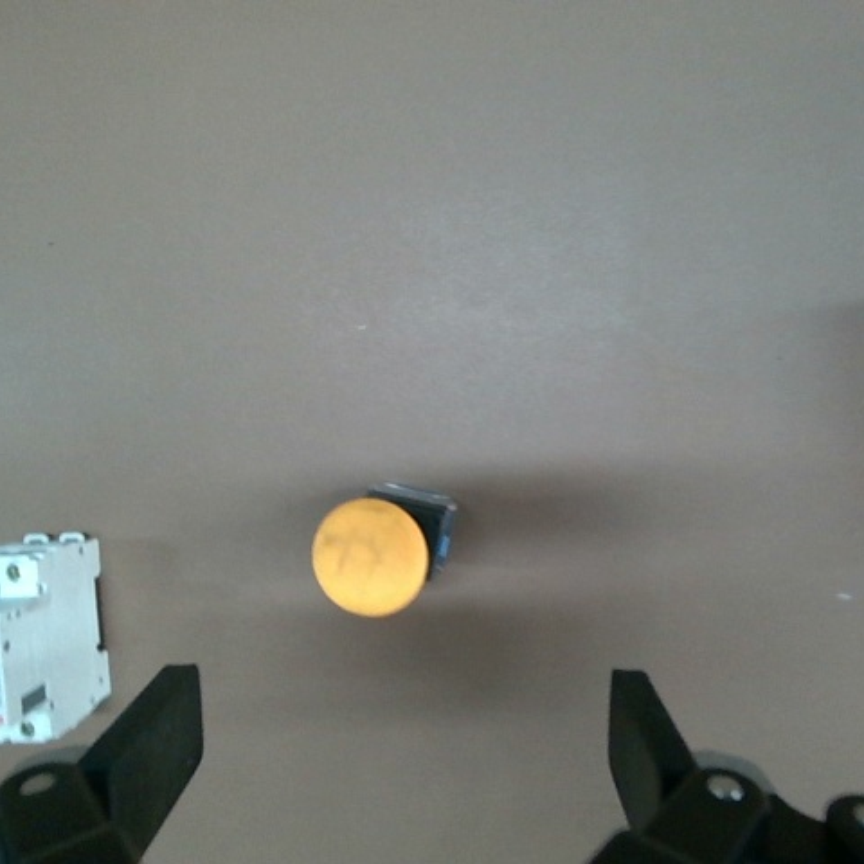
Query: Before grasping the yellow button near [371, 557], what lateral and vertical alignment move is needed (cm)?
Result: left 1.7, then up 1.2
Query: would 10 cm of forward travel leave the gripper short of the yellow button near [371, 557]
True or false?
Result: false
